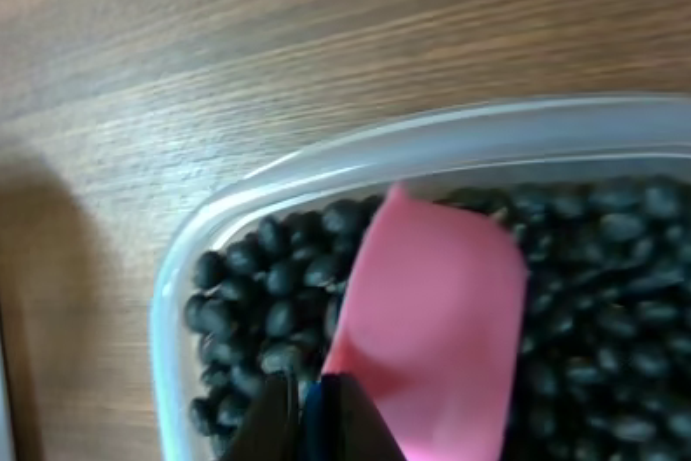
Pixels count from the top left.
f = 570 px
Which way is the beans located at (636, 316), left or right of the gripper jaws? Right
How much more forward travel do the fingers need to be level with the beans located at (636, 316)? 4.0 cm
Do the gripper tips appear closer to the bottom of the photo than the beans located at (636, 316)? Yes
